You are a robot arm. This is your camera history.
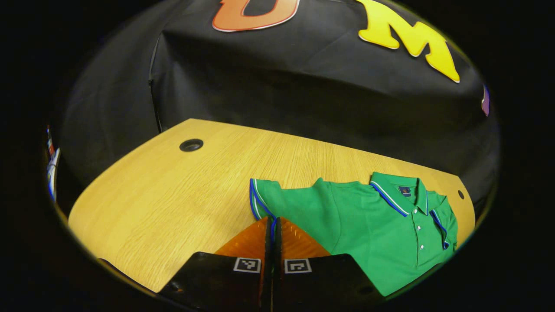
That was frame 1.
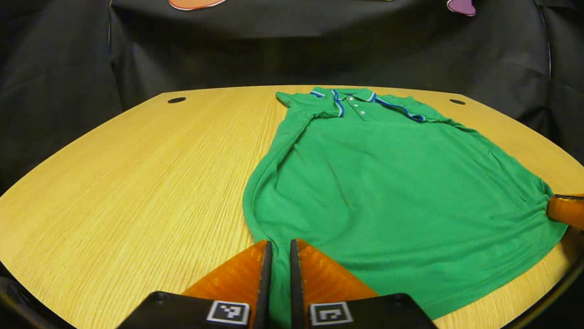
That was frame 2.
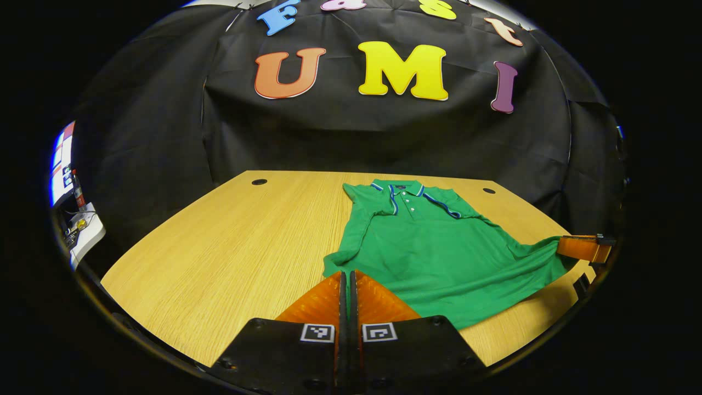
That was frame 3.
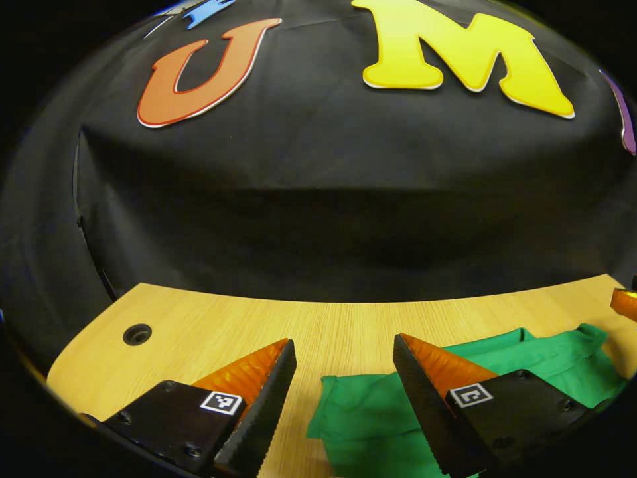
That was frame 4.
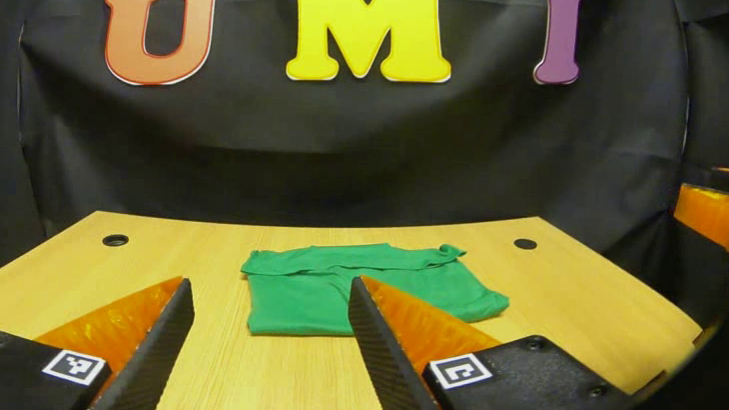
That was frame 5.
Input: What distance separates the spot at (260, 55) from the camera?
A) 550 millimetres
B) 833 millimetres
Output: A) 550 millimetres
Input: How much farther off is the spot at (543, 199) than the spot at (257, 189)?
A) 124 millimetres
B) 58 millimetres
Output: A) 124 millimetres
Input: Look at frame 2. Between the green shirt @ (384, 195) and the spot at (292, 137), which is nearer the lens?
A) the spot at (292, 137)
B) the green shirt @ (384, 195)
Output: B) the green shirt @ (384, 195)
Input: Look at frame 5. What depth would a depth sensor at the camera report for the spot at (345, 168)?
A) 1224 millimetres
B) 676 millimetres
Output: B) 676 millimetres
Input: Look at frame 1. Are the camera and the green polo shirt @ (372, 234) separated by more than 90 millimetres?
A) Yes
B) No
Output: A) Yes
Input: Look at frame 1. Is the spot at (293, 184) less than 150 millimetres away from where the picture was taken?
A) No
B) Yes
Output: A) No
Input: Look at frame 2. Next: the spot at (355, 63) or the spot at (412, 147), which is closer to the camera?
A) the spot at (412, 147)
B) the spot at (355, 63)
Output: A) the spot at (412, 147)
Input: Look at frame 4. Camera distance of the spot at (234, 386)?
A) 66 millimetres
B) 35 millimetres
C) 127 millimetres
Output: A) 66 millimetres
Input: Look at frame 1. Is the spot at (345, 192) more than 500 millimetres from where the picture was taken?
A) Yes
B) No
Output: B) No
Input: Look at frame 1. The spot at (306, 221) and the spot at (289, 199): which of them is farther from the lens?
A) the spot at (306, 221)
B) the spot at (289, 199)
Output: B) the spot at (289, 199)
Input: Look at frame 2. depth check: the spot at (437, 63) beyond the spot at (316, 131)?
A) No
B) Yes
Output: B) Yes
